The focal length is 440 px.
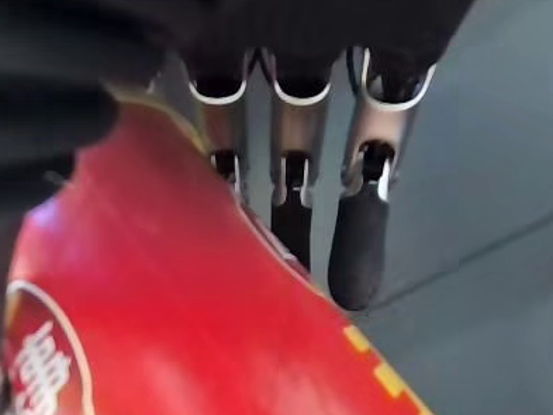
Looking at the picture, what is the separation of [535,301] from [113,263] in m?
0.25

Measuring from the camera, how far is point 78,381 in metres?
0.07

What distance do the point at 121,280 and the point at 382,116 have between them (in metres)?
0.07

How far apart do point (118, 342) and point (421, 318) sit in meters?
0.24

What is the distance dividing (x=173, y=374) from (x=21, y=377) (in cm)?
3.4

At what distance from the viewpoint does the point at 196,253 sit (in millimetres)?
84

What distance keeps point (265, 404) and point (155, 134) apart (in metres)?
0.07

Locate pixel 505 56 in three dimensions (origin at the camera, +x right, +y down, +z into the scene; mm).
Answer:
(129, -83, 273)

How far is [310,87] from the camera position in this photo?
0.12 metres

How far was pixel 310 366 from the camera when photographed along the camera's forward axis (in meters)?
0.07

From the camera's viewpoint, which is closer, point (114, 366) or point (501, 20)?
point (114, 366)

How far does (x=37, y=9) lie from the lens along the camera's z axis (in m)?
0.05

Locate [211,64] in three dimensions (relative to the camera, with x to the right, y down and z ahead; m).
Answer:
(-0.016, -0.034, 0.112)

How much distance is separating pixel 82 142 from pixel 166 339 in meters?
0.04

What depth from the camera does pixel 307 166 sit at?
0.15m

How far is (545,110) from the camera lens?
261 mm

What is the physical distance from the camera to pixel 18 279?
3.39 inches

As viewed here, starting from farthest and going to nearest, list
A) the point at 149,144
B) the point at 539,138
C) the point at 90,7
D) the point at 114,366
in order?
the point at 539,138, the point at 149,144, the point at 114,366, the point at 90,7

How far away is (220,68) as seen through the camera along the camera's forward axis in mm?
114

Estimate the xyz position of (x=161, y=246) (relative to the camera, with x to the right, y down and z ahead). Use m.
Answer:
(-0.022, 0.008, 0.084)

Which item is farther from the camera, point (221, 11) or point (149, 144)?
point (149, 144)

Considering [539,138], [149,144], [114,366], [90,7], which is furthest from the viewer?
[539,138]

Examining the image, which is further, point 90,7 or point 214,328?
point 214,328
